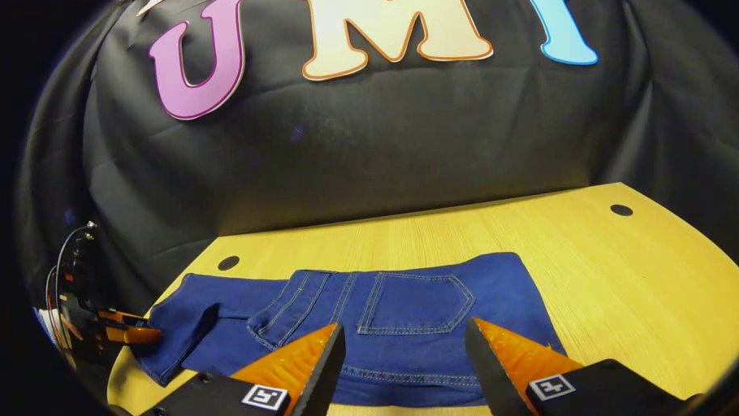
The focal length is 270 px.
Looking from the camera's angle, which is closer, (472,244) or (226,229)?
(472,244)

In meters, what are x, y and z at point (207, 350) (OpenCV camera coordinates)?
(-0.225, 0.209, 0.243)

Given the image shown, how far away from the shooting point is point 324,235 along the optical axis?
0.546 metres

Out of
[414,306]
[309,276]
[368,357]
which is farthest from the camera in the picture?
[309,276]

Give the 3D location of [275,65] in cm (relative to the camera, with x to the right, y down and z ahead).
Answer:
(-18.9, -30.7, 40.3)

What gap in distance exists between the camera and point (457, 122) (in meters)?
0.447

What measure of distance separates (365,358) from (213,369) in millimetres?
198

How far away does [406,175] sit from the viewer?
508 millimetres

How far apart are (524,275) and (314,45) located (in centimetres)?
55.7

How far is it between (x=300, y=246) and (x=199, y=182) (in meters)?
0.320

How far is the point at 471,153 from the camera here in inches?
18.72

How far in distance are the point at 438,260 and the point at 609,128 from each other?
0.578 meters

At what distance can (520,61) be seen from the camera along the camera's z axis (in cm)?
37.7

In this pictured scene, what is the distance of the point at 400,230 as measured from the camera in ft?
1.648

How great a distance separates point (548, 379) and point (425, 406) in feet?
0.570

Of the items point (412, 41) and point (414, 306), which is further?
point (412, 41)

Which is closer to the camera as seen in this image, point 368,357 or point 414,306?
point 368,357

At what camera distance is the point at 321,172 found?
0.514 m

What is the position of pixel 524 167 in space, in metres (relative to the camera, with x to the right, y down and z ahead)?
(0.329, -0.101, 0.478)

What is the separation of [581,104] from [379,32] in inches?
18.50

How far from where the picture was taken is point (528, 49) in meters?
0.363

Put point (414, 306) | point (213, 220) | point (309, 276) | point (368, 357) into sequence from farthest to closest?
point (213, 220), point (309, 276), point (414, 306), point (368, 357)

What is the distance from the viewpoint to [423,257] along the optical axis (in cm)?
40.6
